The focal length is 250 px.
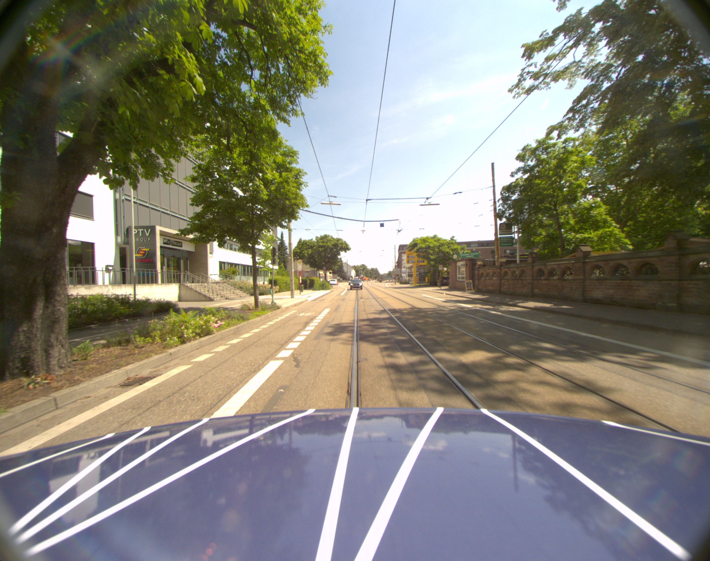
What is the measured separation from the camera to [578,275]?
1225 centimetres

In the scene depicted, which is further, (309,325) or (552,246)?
(552,246)

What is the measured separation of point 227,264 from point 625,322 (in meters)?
35.7

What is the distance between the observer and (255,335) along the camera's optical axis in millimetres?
8181

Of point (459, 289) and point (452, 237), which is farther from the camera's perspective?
point (452, 237)

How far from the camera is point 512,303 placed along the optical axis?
46.7 feet

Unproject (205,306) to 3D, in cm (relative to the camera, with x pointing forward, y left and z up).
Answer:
(1575, 951, -146)

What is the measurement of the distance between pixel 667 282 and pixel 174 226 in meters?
31.0

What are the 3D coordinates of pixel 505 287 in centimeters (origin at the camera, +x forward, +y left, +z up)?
(1843, -1105, -32)

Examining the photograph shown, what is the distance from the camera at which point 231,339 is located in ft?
25.6

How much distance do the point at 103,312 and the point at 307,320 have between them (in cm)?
720

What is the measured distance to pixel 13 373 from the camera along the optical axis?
3.52 m

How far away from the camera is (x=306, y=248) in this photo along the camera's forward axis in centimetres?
4238

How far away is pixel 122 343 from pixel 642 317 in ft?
51.9

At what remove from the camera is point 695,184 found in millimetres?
9627

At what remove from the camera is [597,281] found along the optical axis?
37.2ft

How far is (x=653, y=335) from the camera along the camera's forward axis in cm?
704

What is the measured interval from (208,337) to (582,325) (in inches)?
473

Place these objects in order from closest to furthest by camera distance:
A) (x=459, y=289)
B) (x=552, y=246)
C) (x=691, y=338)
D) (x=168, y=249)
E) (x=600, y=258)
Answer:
(x=691, y=338) < (x=600, y=258) < (x=552, y=246) < (x=168, y=249) < (x=459, y=289)

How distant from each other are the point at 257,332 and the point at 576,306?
14.0m

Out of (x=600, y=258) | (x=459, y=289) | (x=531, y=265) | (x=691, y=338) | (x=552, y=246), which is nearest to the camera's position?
(x=691, y=338)

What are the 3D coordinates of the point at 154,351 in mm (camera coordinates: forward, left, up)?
(5913, 4799, -1610)

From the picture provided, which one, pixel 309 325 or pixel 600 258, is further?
pixel 600 258
